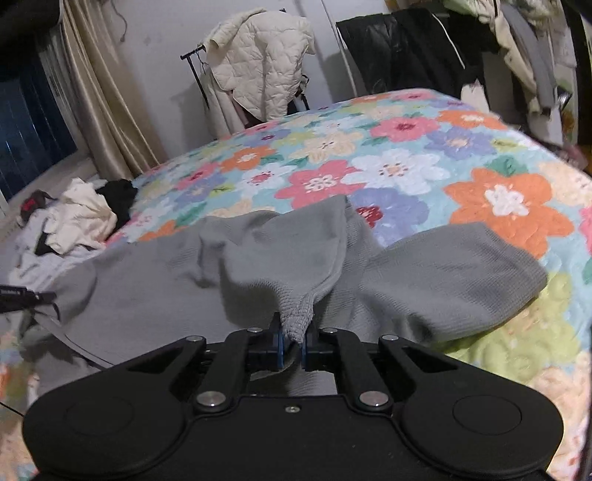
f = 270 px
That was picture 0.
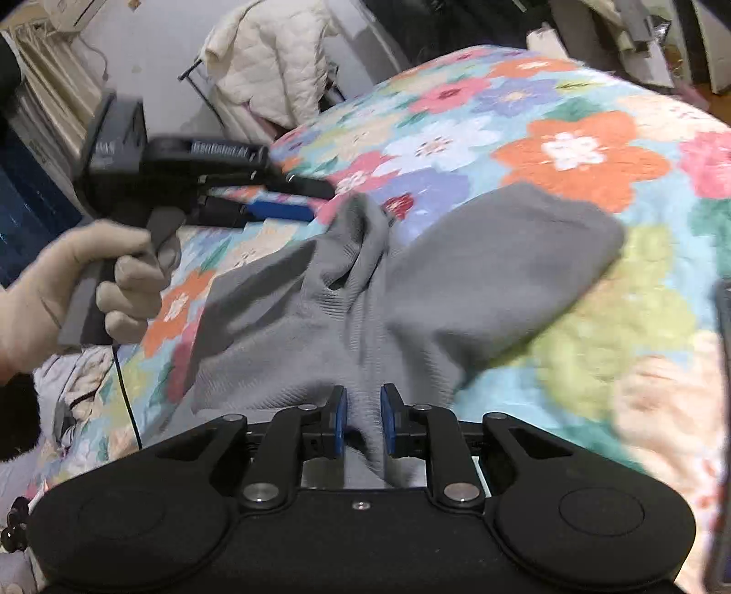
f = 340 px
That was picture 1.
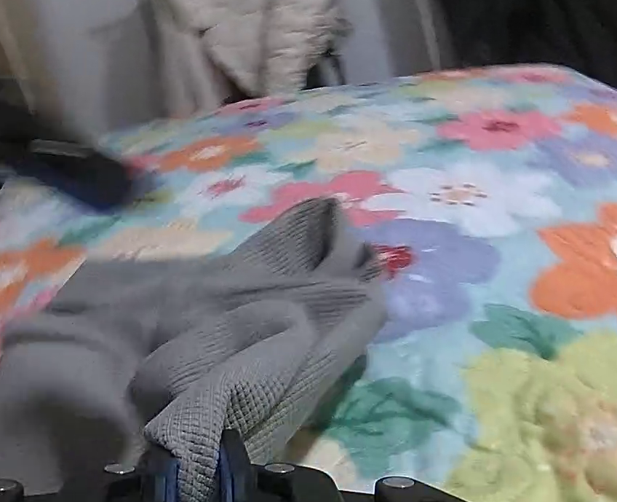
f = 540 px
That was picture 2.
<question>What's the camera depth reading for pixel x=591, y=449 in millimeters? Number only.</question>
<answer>182</answer>
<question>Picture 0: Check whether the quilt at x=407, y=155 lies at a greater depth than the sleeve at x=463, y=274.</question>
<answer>yes</answer>
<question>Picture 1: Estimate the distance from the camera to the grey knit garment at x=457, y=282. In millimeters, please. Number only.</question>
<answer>199</answer>
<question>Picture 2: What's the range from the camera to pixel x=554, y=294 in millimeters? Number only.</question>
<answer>289</answer>
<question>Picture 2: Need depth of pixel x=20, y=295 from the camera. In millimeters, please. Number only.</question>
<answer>438</answer>
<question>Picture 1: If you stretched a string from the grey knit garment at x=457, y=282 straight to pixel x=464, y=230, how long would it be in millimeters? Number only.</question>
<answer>44</answer>
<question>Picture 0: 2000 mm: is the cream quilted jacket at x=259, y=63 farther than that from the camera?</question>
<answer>no</answer>
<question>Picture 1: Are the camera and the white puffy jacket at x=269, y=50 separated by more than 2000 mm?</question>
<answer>no</answer>
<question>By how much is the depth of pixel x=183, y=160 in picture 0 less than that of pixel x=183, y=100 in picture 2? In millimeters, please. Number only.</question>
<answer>438</answer>
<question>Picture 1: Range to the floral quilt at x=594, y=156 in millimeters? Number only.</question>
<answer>216</answer>
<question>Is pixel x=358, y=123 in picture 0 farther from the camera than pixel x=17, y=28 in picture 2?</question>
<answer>no</answer>
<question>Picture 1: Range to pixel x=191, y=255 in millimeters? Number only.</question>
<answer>643</answer>
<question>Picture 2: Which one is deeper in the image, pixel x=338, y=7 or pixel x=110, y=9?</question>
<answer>pixel x=110, y=9</answer>
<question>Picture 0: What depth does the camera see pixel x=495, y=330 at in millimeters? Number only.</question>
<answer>159</answer>
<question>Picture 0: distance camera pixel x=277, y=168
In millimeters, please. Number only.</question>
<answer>553</answer>
